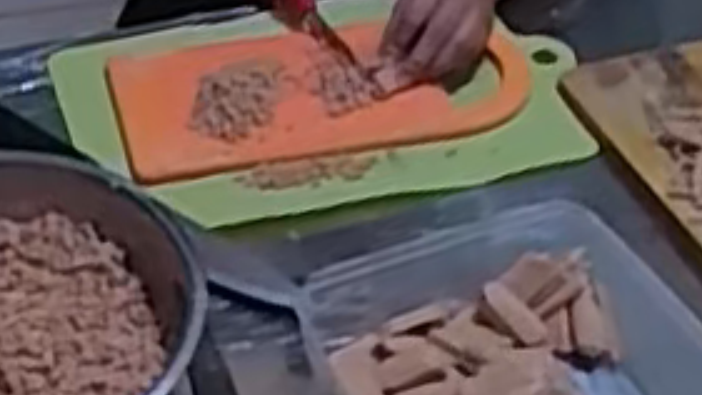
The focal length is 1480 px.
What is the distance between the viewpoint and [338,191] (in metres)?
0.99

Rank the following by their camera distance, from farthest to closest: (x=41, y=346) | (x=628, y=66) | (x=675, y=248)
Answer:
(x=628, y=66) → (x=675, y=248) → (x=41, y=346)

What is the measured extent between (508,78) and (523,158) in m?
0.09

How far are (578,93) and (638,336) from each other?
274 millimetres

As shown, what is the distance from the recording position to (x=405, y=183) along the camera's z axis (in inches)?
39.43

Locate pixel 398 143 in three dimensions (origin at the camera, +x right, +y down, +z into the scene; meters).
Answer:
(0.033, -0.037, 1.026)

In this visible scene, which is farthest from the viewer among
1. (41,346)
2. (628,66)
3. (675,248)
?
(628,66)

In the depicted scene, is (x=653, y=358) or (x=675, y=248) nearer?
(x=653, y=358)

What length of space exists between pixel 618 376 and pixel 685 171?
0.613 feet

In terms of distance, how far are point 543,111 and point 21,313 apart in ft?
1.34

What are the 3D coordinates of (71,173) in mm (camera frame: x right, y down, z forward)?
(-171, -15, 903)

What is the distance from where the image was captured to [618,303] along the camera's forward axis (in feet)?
2.86

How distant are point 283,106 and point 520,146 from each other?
168 mm

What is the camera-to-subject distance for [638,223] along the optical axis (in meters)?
0.98

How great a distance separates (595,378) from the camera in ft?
2.84

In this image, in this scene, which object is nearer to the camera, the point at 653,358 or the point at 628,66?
the point at 653,358

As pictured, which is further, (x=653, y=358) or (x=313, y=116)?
(x=313, y=116)

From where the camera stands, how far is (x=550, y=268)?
34.80 inches

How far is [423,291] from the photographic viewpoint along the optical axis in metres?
0.89

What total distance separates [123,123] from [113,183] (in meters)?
0.28

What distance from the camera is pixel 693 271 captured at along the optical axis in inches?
37.62

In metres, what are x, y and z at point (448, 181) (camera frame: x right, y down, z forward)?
(0.067, -0.011, 1.017)

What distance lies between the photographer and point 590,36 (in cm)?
123.8
